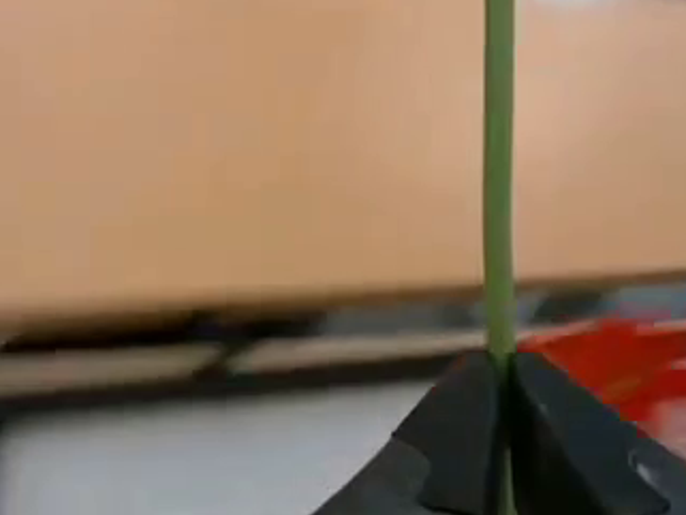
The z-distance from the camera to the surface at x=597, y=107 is 81.0 centimetres.
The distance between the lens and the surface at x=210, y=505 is 45.4 centimetres.
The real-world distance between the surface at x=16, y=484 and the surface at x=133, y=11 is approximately 52.3 centimetres.
